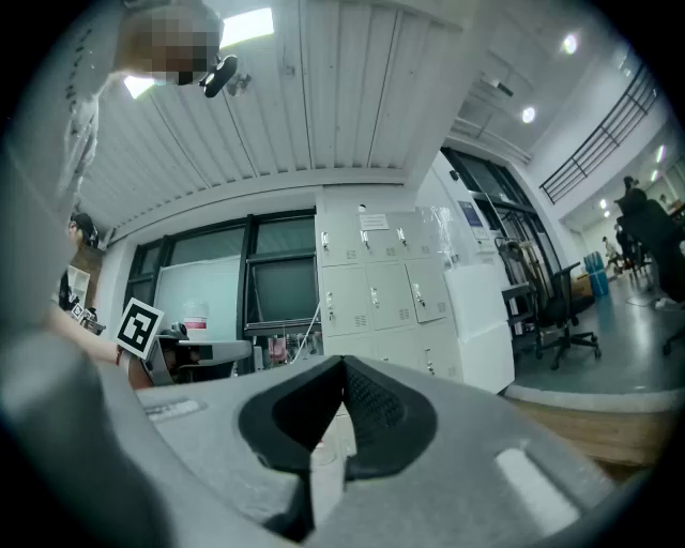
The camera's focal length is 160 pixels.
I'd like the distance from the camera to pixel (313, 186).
approximately 1919 millimetres
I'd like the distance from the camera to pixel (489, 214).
approximately 2561 millimetres
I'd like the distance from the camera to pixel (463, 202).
approximately 2095 millimetres
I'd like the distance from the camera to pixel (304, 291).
approximately 1803 millimetres
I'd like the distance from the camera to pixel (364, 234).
approximately 1188 millimetres
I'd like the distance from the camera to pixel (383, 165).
approximately 1971 millimetres
